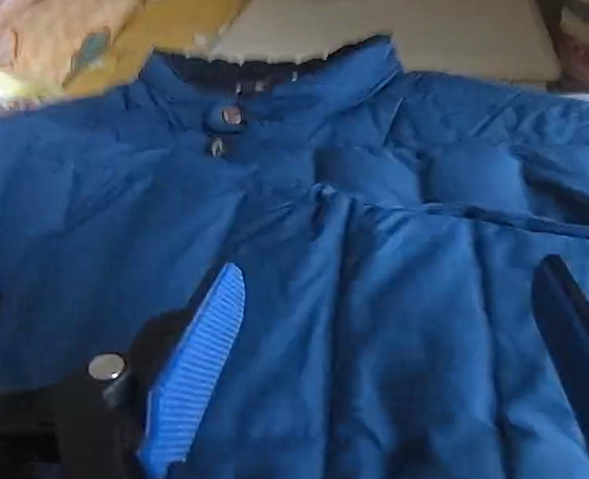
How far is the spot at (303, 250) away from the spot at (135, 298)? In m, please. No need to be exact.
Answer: About 0.07 m apart.
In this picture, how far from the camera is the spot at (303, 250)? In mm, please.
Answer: 194 mm from the camera.
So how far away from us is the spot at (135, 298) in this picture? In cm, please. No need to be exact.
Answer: Roughly 19 cm.
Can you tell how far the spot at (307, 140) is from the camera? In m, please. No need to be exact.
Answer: I'd say 0.27 m.
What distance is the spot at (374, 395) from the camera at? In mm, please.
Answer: It's 160 mm away.
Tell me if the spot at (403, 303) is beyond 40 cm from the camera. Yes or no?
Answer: no
